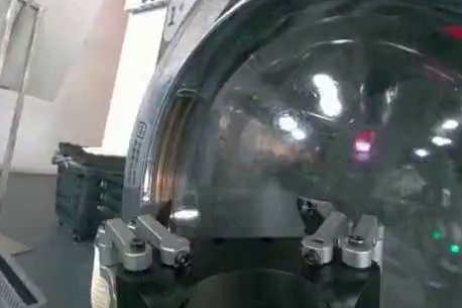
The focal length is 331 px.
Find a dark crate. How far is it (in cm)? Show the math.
Pixel: (93, 194)
Endpoints: (83, 241), (89, 152)
Size in pixels = √((89 − 83)² + (241 − 152)²) = 89 px
Physical size ≈ 43.0 cm
Distance from the camera = focal length × physical size ÷ size in pixels = 331 × 43.0 ÷ 89 = 159.9 cm
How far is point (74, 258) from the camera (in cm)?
137.8
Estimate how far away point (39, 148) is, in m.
3.020
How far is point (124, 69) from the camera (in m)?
2.129
